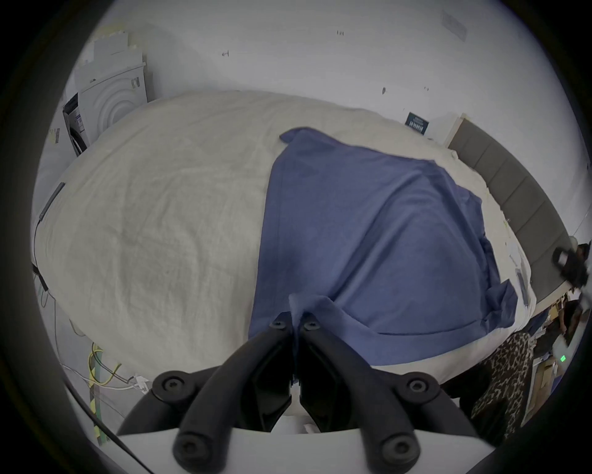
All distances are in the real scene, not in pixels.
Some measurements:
Pixel <376, 336> and pixel <433, 169> are 48.0 cm apart.
The distance from the camera to pixel <176, 130> is 34.0 cm.
Judging by eye, pixel <277, 336> is 8.0 cm from the camera.
Pixel <290, 184> sits 26.4 cm from the camera.
As the crow flies, pixel <176, 130> to pixel <409, 172> is 62.4 cm.
The camera is separated from pixel <171, 221> by 19.2 cm.
Out of pixel <376, 336> and pixel <433, 169>, the one further from the camera is pixel <433, 169>.
From the viewpoint of this photo, pixel <409, 172> is 36.7 cm away.
